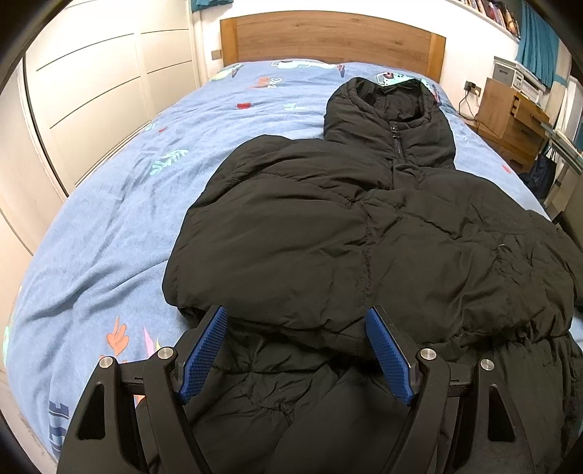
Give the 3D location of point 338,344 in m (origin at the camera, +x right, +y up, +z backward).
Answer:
(0.025, -0.056, -0.120)

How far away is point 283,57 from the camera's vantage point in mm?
1104

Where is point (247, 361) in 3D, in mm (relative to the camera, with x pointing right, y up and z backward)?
(-31, -73, -130)

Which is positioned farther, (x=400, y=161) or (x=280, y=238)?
(x=400, y=161)

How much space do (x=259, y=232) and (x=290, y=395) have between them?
10.9 centimetres

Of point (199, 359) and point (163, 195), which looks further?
point (163, 195)

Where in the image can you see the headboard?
(328, 37)

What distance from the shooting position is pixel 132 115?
31.25 inches

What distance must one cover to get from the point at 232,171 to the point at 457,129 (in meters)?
0.81

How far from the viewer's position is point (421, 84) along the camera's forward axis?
0.35 meters

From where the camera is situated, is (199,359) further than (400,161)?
No

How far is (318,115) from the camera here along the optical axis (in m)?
0.50

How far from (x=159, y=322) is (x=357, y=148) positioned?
343 mm

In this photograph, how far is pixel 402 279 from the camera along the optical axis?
0.13 metres

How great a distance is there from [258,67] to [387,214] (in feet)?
3.74

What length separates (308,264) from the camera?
134 mm

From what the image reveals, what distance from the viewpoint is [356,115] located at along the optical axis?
0.33m

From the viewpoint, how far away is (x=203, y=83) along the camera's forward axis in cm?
132.7
